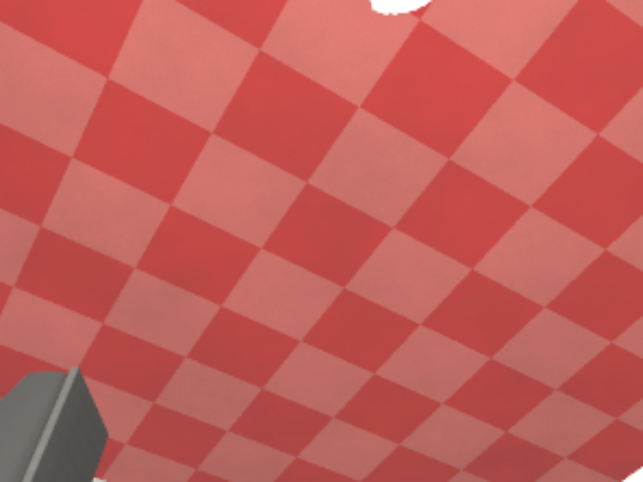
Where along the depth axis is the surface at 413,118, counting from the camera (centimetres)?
27.8
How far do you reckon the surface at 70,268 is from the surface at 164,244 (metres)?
0.042
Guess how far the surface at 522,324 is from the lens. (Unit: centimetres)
33.4
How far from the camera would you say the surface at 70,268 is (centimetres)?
33.9
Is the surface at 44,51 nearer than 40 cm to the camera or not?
Yep.
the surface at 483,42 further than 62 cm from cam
Nope.
